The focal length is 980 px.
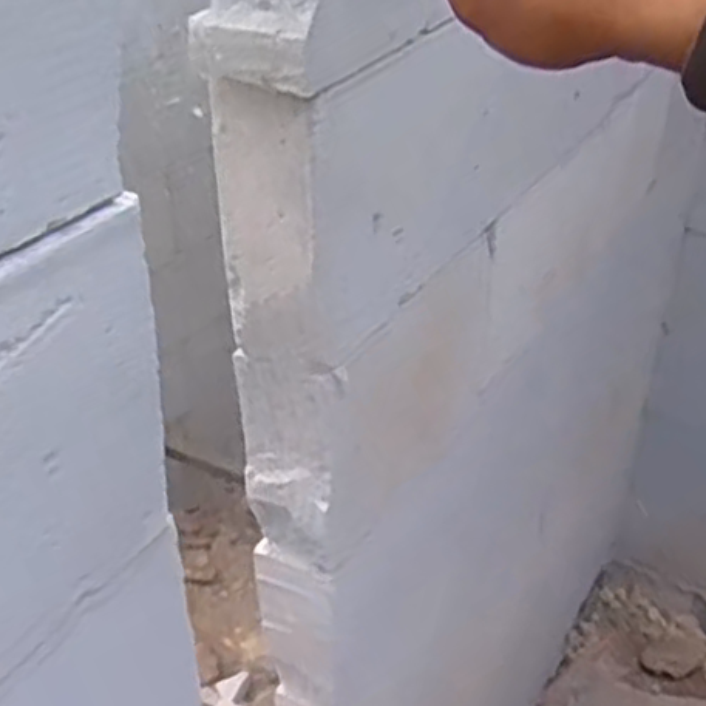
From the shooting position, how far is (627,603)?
7.145 feet

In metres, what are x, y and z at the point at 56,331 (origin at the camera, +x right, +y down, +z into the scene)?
(-0.123, -0.008, 0.415)

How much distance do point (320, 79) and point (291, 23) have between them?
36 mm

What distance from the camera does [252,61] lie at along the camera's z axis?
536 mm

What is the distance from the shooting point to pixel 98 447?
1.529ft

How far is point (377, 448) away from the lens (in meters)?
0.772

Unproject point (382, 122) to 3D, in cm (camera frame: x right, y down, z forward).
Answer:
(2.0, -14.4, 61.7)

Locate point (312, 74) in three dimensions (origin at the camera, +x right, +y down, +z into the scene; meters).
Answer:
(-0.021, -0.150, 0.535)

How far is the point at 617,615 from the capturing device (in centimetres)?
214.7

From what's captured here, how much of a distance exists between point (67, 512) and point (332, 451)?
0.898ft

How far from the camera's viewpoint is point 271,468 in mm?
743

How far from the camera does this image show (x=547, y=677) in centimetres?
195.1

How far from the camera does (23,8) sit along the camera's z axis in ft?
1.151

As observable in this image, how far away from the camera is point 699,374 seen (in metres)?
1.939
